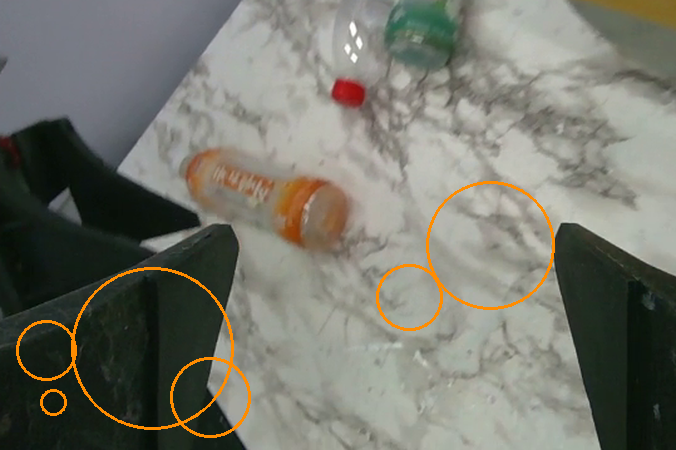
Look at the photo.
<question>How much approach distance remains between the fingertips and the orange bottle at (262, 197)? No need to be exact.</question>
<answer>21 cm</answer>
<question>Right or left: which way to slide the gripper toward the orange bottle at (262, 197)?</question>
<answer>left</answer>
